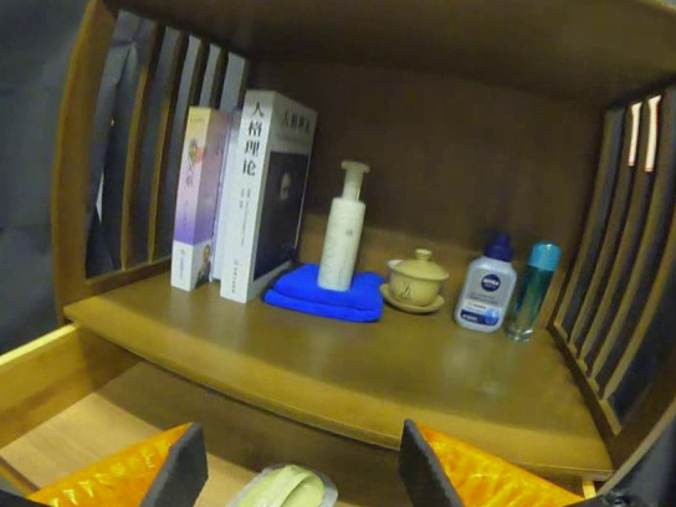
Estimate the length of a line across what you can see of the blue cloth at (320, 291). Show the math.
Real size ≈ 12.6 cm
Endpoints: (273, 284), (381, 300)
Size in pixels = √((381 − 273)² + (300 − 284)²) = 109 px
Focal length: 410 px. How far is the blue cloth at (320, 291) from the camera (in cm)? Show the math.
Distance = focal length × real size ÷ size in pixels = 410 × 12.6 ÷ 109 = 47.4 cm
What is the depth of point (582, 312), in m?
0.410
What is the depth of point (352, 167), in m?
0.468
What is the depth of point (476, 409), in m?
0.301
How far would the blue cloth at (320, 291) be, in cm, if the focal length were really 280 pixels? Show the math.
Distance = focal length × real size ÷ size in pixels = 280 × 12.6 ÷ 109 = 32.4 cm
